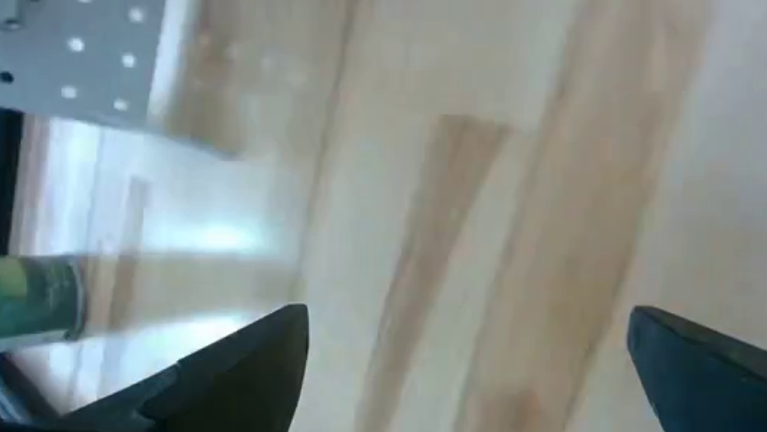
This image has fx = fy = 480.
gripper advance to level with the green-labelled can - 18 centimeters
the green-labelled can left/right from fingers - 27 centimeters left
